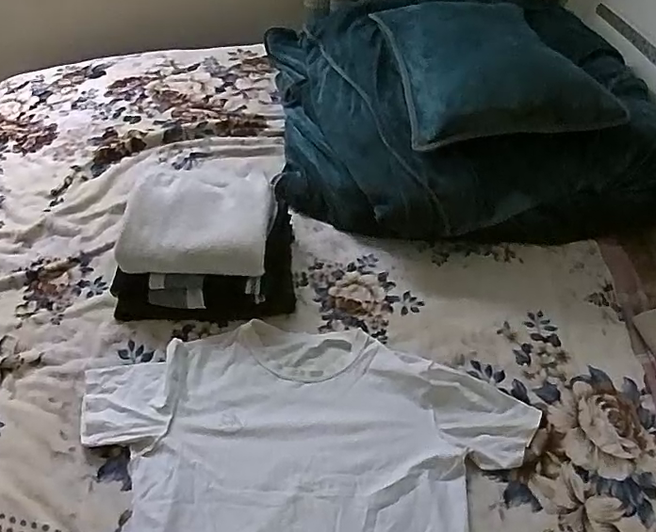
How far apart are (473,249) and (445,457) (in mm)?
456

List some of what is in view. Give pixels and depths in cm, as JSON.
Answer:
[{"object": "teal quilt", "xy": [471, 139], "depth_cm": 104.8}]

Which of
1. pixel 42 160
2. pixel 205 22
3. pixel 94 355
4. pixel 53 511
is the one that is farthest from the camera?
pixel 205 22

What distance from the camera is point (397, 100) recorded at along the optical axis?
1.17 metres

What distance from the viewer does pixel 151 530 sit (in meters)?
0.66

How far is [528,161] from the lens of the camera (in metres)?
1.05

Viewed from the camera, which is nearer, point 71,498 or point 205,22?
point 71,498

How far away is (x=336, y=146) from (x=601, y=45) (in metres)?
0.74

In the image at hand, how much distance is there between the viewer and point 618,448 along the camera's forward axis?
78.9 cm

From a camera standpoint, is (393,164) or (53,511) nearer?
(53,511)

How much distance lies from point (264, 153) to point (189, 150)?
175 mm

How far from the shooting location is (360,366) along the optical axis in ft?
2.85

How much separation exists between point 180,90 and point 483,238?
0.94 metres

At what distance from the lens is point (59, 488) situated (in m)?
0.71

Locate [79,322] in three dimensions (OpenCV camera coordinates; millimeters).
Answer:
(-417, 81, 931)

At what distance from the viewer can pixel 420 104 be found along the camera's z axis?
1.08m

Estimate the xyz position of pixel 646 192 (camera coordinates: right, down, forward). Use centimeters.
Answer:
(63.5, -17.2, 107.5)

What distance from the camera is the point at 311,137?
125.1cm
